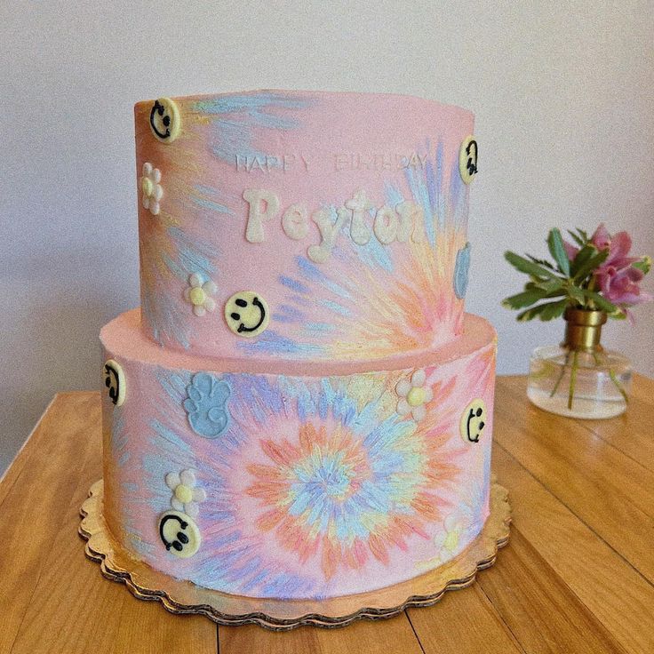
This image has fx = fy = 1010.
Camera distance of the bottom tier of cake @ (295,463) in inches?
Answer: The camera is separated from the bottom tier of cake @ (295,463) by 21 in.
Please estimate how far the top tier of cake @ (303,224) lies from the gold scalloped cake board @ (292,608). Report lengths in inches.
Answer: distance from the top tier of cake @ (303,224) to the gold scalloped cake board @ (292,608) is roughly 8 in
Tell me the distance from the viewpoint to the two-tier cake @ (300,346). Report lengths in inches.
Answer: Along the camera's viewing axis, the two-tier cake @ (300,346) is 21 in out.
For this image, determine the depth of the top tier of cake @ (303,224). Report lengths in inches.
Answer: The image puts the top tier of cake @ (303,224) at a depth of 21 in.
